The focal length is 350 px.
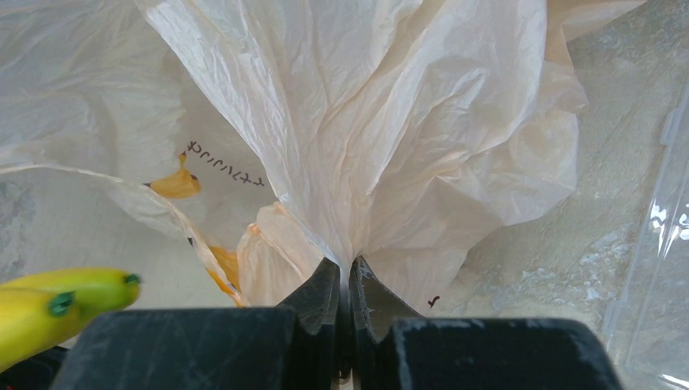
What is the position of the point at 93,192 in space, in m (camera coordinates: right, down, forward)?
(-0.273, -0.008, 0.369)

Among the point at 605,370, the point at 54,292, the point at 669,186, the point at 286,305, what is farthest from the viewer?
the point at 669,186

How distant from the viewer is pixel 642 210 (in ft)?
0.690

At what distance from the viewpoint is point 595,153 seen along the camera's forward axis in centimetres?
22.0

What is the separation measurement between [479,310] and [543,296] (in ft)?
0.134

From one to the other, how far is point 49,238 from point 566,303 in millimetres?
503

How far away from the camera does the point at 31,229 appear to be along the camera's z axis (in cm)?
40.0

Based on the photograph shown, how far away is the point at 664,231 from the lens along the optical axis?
20.6cm

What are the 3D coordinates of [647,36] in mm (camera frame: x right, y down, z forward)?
(182, -100, 214)

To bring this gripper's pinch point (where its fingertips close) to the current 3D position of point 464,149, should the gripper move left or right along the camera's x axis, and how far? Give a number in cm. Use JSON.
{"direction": "right", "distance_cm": 5.6}

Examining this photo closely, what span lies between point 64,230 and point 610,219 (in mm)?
502

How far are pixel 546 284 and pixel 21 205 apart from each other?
0.545 meters

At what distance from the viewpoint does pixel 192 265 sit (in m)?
0.320

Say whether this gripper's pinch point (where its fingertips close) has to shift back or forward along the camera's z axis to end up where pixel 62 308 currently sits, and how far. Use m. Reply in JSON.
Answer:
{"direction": "back", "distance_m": 0.038}

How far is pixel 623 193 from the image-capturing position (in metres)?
0.214

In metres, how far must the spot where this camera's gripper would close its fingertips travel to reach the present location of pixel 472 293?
0.131

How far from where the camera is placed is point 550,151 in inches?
7.13

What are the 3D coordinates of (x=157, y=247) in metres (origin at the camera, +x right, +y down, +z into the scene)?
(-0.186, 0.045, 0.336)

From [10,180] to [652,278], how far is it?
2.058 feet

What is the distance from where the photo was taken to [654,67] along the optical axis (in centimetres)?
21.2

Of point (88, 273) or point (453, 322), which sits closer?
point (453, 322)

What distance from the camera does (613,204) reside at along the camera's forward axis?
0.215m

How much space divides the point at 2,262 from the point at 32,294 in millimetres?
444

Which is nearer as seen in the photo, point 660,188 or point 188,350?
point 188,350

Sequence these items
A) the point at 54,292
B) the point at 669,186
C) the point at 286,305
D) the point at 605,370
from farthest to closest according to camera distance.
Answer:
the point at 669,186 > the point at 54,292 > the point at 286,305 > the point at 605,370

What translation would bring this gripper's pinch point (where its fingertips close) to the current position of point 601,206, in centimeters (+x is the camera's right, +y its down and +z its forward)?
(15.8, -2.2, 6.9)

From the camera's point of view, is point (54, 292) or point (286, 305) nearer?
point (286, 305)
